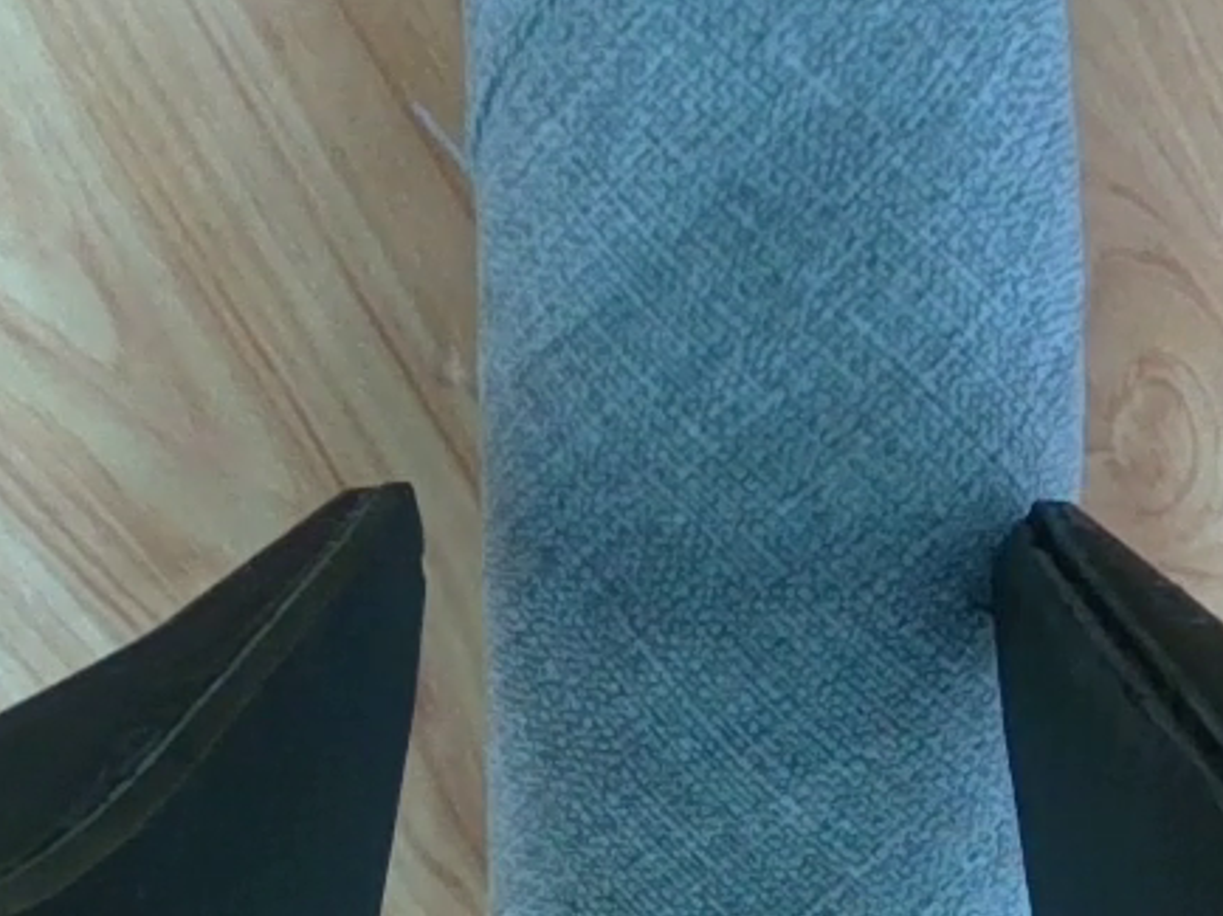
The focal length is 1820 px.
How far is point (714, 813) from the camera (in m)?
0.145
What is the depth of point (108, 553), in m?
0.172
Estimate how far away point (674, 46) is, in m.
0.131
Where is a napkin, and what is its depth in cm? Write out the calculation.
Position in the image: (767, 255)
Endpoints: (484, 308), (1082, 353)
Size in the image = sqrt((1082 - 484)^2 + (353 - 308)^2) = 600 px
Actual size: about 4.8 cm
Distance = focal length * actual size / size in the image = 1820 * 4.8 / 600 = 14.6 cm
